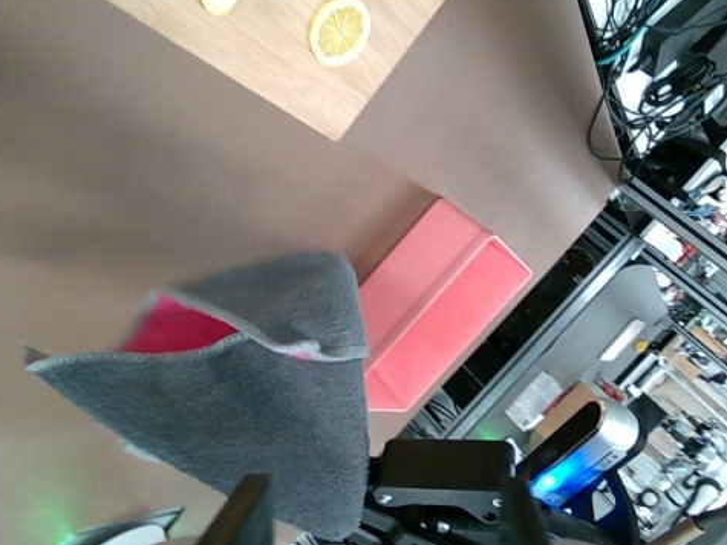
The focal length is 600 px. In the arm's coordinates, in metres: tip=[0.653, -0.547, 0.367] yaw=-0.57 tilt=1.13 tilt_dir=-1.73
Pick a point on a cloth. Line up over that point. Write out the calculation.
Cloth: at (251, 388)
Spot straight below the gripper: left of the image
Gap right in the image ≈ -0.012 m, after correcting for the viewing angle (in raw pixels, the point is right of the landing spot)
Gap up in the image ≈ -0.120 m
Image right, in the arm's axes = (cos(yaw), sin(yaw)) = (cos(-0.57), sin(-0.57)) = (0.842, -0.540)
Image up, in the arm's axes = (-sin(yaw), cos(yaw)) = (0.540, 0.842)
Move = gap right × image right + gap up × image up = -0.012 × (0.842, -0.540) + (-0.120) × (0.540, 0.842) = (-0.075, -0.095) m
New position = tip + move = (0.653, -0.547) + (-0.075, -0.095) = (0.578, -0.642) m
Length of the move = √((-0.075)² + (-0.095)²) = 0.121 m
Already lined up (within 0.02 m)? 0.121 ≥ 0.02, so no
